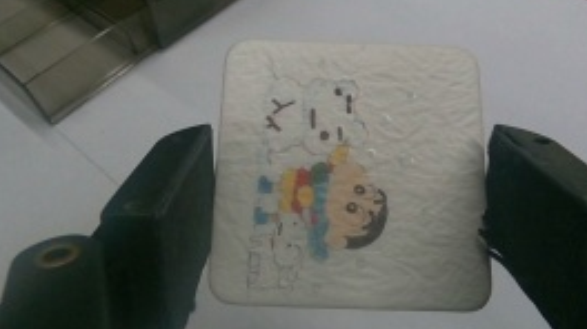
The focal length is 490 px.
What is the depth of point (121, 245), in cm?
6.8
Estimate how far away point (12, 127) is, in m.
0.268
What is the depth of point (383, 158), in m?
0.096
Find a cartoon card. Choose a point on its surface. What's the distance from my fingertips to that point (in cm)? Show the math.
Where the fingertips would meet: at (346, 161), depth ≈ 11.2 cm
Cartoon card: at (350, 201), depth ≈ 9.2 cm
Forward = object depth - fingertip depth = 9.2 - 11.2 = -2.0 cm
Right of the fingertips ≈ -0.1 cm
Down from the fingertips ≈ 0.7 cm
Distance = √(forward² + right² + down²) = √((-2.0)² + (-0.1)² + 0.7²) = 2.1 cm
